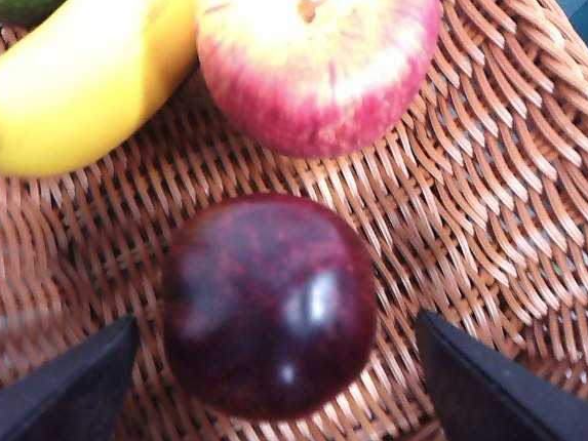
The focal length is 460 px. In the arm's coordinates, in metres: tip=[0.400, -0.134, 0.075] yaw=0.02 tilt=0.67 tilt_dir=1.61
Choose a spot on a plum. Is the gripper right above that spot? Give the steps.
Plum: at (268, 305)
Where the gripper would land: (282, 324)
Gap right in the picture ≈ -0.003 m
Gap up in the picture ≈ 0.002 m
Picture right, in the arm's axes = (cos(yaw), sin(yaw)) = (cos(0.02), sin(0.02)) = (1.000, 0.020)
Picture up, in the arm's axes = (-sin(yaw), cos(yaw)) = (-0.020, 1.000)
Move = gap right * picture right + gap up * picture up = -0.003 * (1.000, 0.020) + 0.002 * (-0.020, 1.000) = (-0.003, 0.002) m
New position = tip + move = (0.400, -0.134) + (-0.003, 0.002) = (0.397, -0.132) m
Distance to move = sqrt((-0.003)^2 + 0.002^2) = 0.004 m
Lined up (within 0.02 m)? 0.004 < 0.02, so yes
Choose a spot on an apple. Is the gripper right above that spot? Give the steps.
Apple: at (316, 54)
Where the gripper would land: (282, 324)
Gap right in the picture ≈ 0.009 m
Gap up in the picture ≈ 0.062 m
Picture right, in the arm's axes = (cos(yaw), sin(yaw)) = (cos(0.02), sin(0.02)) = (1.000, 0.020)
Picture up, in the arm's axes = (-sin(yaw), cos(yaw)) = (-0.020, 1.000)
Move = gap right * picture right + gap up * picture up = 0.009 * (1.000, 0.020) + 0.062 * (-0.020, 1.000) = (0.008, 0.062) m
New position = tip + move = (0.400, -0.134) + (0.008, 0.062) = (0.408, -0.072) m
Distance to move = sqrt(0.008^2 + 0.062^2) = 0.063 m
Lined up (within 0.02 m)? 0.063 >= 0.02, so no
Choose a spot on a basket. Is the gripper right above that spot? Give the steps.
Basket: at (475, 213)
Where the gripper would land: (282, 324)
Gap right in the picture ≈ 0.066 m
Gap up in the picture ≈ 0.039 m
Picture right, in the arm's axes = (cos(yaw), sin(yaw)) = (cos(0.02), sin(0.02)) = (1.000, 0.020)
Picture up, in the arm's axes = (-sin(yaw), cos(yaw)) = (-0.020, 1.000)
Move = gap right * picture right + gap up * picture up = 0.066 * (1.000, 0.020) + 0.039 * (-0.020, 1.000) = (0.065, 0.040) m
New position = tip + move = (0.400, -0.134) + (0.065, 0.040) = (0.465, -0.094) m
Distance to move = sqrt(0.065^2 + 0.040^2) = 0.076 m
Lined up (within 0.02 m)? 0.076 >= 0.02, so no
